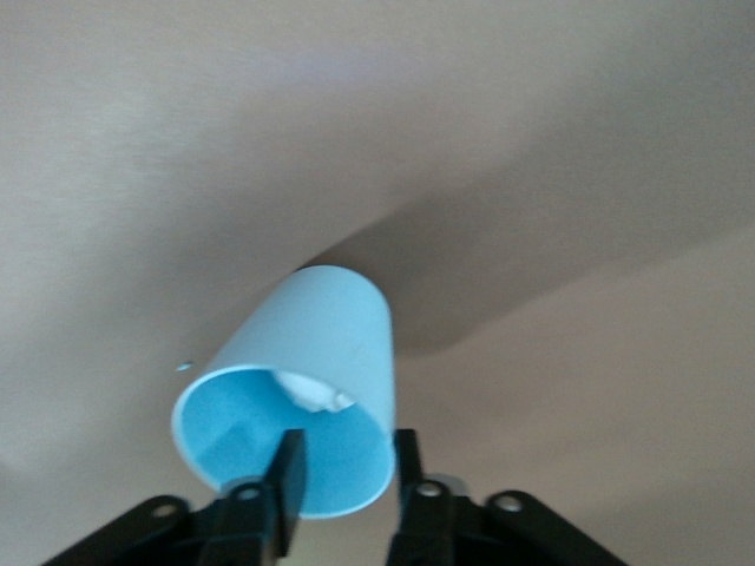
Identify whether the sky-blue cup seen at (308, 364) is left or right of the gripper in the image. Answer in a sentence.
With respect to the fingers, the sky-blue cup is located on the left.

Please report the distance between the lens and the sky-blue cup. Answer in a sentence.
The depth of the sky-blue cup is 13.8 centimetres.

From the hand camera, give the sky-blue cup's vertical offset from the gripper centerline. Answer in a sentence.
To bring the jaws onto the sky-blue cup vertically in the wrist view, the gripper should travel 3.8 centimetres up.

